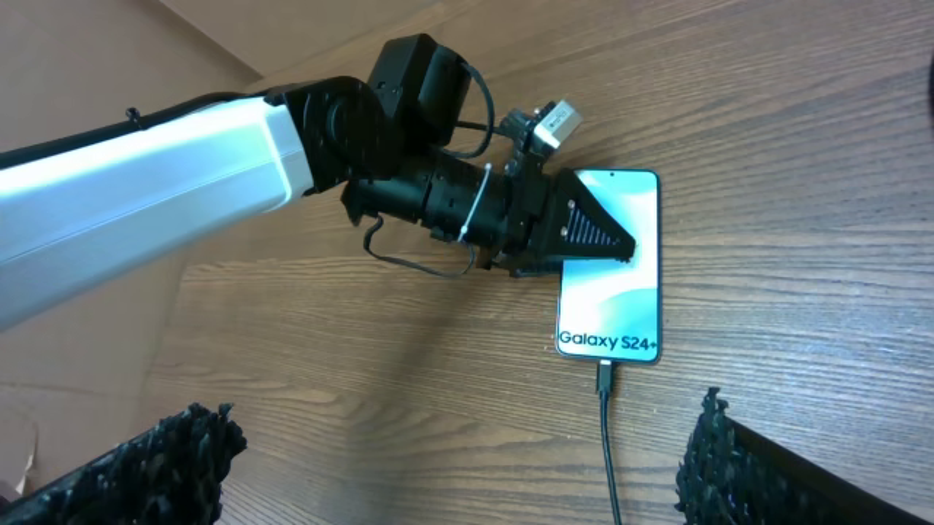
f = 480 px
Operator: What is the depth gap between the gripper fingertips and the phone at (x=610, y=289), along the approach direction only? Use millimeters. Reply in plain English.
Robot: Measured along the approach axis, the fingertips are short of the phone at (x=610, y=289) by 263 mm.
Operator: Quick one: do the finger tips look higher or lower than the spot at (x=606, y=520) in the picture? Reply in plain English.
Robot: The finger tips are higher in the picture.
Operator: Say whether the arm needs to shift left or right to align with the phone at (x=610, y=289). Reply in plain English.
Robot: The phone at (x=610, y=289) is positioned to the gripper's right.
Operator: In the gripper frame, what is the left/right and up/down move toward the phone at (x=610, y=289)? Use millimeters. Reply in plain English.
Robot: To center the phone at (x=610, y=289) on the tool axis, the gripper moves 116 mm right and 107 mm down.
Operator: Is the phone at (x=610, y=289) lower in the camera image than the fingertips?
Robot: No.
